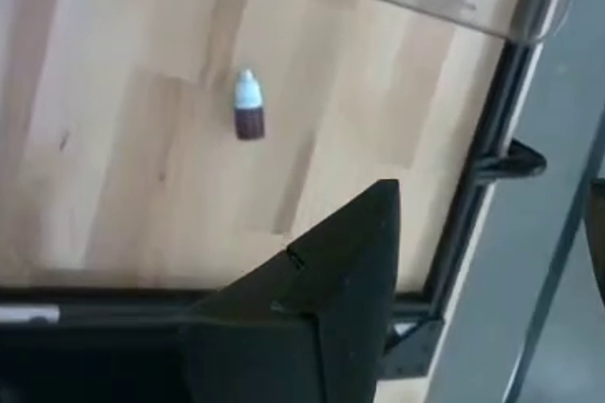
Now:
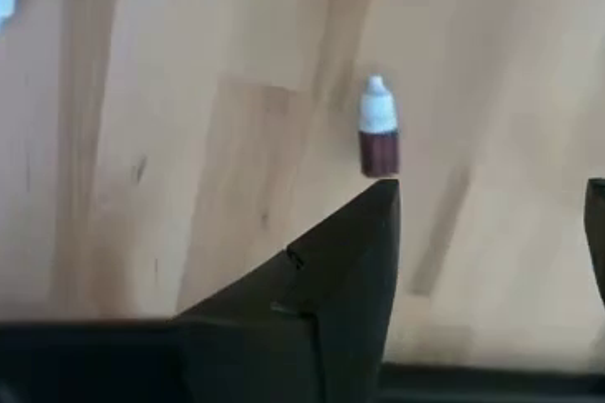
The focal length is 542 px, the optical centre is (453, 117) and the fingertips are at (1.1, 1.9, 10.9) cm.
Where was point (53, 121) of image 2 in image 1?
out of view
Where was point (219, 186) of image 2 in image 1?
[127, 152]
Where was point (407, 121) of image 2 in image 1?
[268, 100]
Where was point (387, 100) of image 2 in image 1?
[254, 86]
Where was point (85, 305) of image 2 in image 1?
[7, 252]
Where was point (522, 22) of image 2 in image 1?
[345, 36]
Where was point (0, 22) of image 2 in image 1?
out of view
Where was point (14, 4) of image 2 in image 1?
out of view
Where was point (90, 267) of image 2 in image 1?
[14, 221]
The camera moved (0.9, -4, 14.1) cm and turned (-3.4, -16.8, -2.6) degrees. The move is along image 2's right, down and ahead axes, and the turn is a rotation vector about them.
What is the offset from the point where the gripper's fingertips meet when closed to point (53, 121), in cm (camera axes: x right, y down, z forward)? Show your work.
Same point in image 1: out of view, so can't triangulate
Estimated depth ≈ 23.0 cm
Right of the camera ≈ -17.2 cm
Down from the camera ≈ 0.2 cm
Offset = (right, down, depth) - fingertips = (-17.2, 0.2, 23.0) - (1.1, 1.9, 10.9) = (-18.3, -1.7, 12.1) cm
Between the fingers? no
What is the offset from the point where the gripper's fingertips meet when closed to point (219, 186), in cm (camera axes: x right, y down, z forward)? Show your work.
Same point in image 1: (127, 152)
Lens distortion: small
With the camera's turn undone = (127, 152) rotated by (3.4, 16.8, 2.6) degrees = (315, 108)
Disparity in x = 315 - 219 = 96 px
Pixels from centre = 315 - 453 = -138 px
Depth = (focal length · move right - pixels from centre · move ahead) / disparity = (542 · 0.9 - (-138) · 14.1) / 96 = (487.8 - (-1945.8)) / 96 = 2433.6 / 96 = 25.3 cm
Right of the camera = (x - centre x) · depth / focal length = (219 - 453) · 25.3 / 542 = -10.9 cm
Down from the camera = (y - centre y) · depth / focal length = (186 - 117) · 25.3 / 542 = 3.2 cm
Offset = (right, down, depth) - fingertips = (-10.9, 3.2, 25.3) - (1.1, 1.9, 10.9) = (-12.0, 1.3, 14.4) cm
Between the fingers? no
